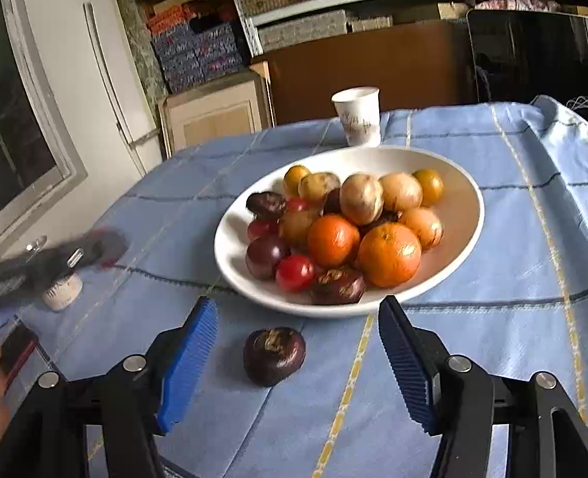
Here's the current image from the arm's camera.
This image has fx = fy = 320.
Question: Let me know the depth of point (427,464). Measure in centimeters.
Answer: Maybe 13.3 centimeters.

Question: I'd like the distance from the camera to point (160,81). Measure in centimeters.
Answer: About 151.7 centimeters from the camera.

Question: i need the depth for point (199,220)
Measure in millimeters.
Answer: Point (199,220) sits about 426 millimeters away.

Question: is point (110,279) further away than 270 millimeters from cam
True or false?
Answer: True

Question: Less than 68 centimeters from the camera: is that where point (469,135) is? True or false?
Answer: True

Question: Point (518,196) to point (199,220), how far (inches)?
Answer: roughly 15.9 inches

